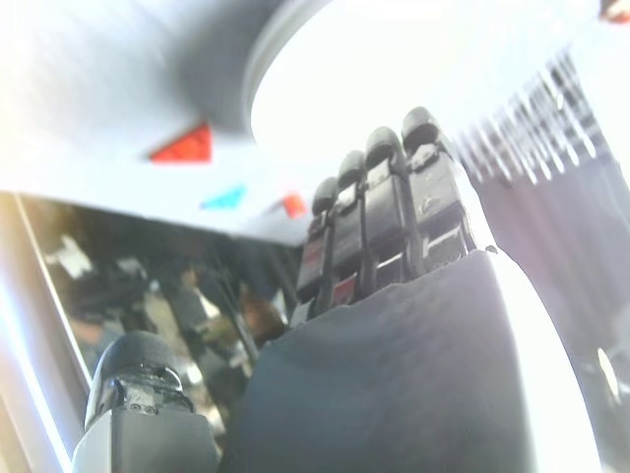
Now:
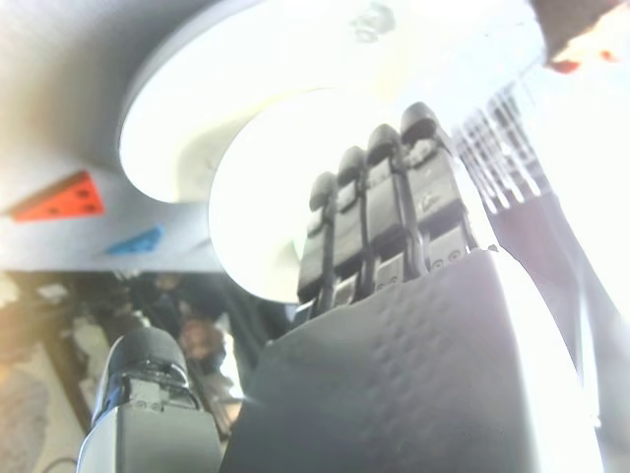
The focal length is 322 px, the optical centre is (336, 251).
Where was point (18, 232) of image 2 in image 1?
[151, 173]
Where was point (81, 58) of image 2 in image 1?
[223, 22]
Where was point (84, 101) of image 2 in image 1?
[218, 57]
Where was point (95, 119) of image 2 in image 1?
[222, 74]
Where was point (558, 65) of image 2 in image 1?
[614, 18]
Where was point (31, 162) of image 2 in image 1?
[174, 109]
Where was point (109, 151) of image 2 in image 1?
[225, 103]
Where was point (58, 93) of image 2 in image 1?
[203, 50]
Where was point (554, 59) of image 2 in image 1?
[610, 10]
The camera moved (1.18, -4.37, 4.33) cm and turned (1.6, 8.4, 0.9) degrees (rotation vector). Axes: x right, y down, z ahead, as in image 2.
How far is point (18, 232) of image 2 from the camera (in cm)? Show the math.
Same point in image 1: (151, 173)
Lens distortion: too large to triangulate
Estimated depth: about 20.8 cm
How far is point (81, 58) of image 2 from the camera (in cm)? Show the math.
Same point in image 1: (223, 22)
Lens distortion: small
Without the rotation = (223, 22) rotated by (-1.6, -8.4, -0.9) degrees = (166, 23)
Disparity in x = 166 - 81 = 85 px
Pixels from centre = 166 - 336 = -170 px
Depth = (focal length * move right - pixels from centre * move ahead) / disparity = (322 * 1.18 - (-170) * 4.33) / 85 = (379.96 - (-736.1)) / 85 = 1116.06 / 85 = 13.1 cm
